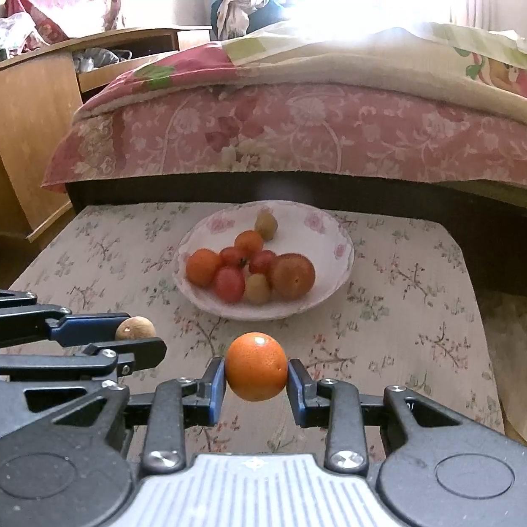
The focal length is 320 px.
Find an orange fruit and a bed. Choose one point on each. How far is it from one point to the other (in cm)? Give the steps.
Orange fruit: at (256, 366), depth ≈ 13.1 cm
Bed: at (314, 122), depth ≈ 34.1 cm
Difference in the image plane ≈ 25.1 cm
Depth difference = 34.1 - 13.1 = 21.0 cm
Total distance = √(difference in the image plane² + depth difference²) = √(25.1² + 21.0²) = 32.7 cm
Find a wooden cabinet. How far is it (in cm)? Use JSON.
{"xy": [19, 139], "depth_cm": 60.5}
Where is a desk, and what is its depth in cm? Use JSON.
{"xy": [412, 304], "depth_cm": 28.1}
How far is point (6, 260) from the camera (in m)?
0.902
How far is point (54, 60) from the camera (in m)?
0.595
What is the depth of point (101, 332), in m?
0.173
